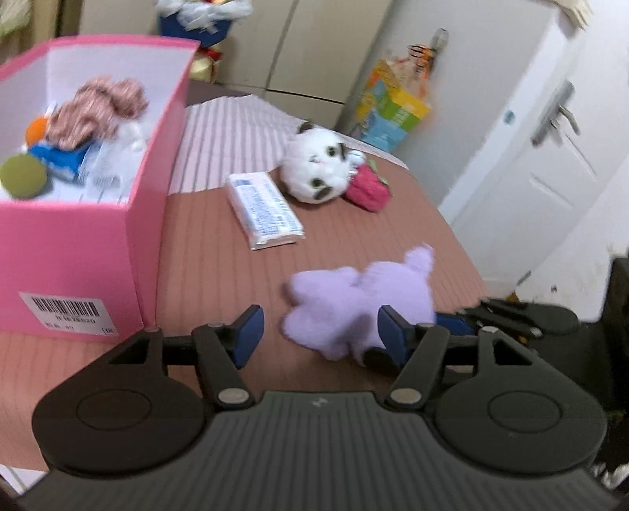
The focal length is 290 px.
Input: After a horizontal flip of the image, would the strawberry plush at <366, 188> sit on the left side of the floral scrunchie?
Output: yes
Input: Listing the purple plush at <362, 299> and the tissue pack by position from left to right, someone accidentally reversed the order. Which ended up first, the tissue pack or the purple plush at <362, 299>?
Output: the purple plush
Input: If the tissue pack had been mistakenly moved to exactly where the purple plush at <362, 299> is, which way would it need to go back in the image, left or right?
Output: left
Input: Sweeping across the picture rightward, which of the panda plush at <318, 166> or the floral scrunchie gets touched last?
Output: the panda plush
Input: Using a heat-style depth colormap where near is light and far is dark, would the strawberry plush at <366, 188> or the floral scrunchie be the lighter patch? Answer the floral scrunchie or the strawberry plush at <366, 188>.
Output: the floral scrunchie
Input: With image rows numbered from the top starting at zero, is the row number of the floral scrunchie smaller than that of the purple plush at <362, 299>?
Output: yes
